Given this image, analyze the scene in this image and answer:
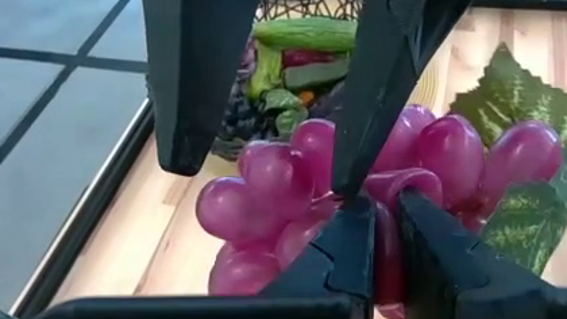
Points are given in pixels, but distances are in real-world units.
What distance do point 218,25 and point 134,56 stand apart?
2221mm

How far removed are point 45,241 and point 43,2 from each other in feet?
5.387

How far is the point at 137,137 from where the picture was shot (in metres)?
0.650

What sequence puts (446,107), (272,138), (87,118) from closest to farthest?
(272,138) < (446,107) < (87,118)

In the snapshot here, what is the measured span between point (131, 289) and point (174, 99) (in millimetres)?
475

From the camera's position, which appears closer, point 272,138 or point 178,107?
point 178,107

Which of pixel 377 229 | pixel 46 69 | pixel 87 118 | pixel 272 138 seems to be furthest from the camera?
pixel 46 69

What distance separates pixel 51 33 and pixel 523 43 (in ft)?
8.148

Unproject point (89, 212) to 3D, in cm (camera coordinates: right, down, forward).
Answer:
(-24.3, 6.7, 59.3)

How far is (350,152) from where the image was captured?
3.74 inches

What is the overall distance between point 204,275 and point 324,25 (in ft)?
1.115

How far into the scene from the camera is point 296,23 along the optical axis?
0.567 m

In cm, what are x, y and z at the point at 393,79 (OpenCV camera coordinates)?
(2.4, -1.8, 9.3)

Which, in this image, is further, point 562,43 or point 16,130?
point 16,130

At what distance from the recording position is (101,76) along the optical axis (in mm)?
2143

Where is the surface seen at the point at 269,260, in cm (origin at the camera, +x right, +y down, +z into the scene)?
(-0.4, 2.8, 12.7)

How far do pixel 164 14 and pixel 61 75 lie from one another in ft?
7.774

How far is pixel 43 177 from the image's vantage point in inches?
72.83

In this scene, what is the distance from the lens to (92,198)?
0.604 meters

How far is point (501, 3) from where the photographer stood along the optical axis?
2.090ft

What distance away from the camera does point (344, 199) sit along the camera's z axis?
0.099 meters

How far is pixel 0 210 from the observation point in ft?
5.916
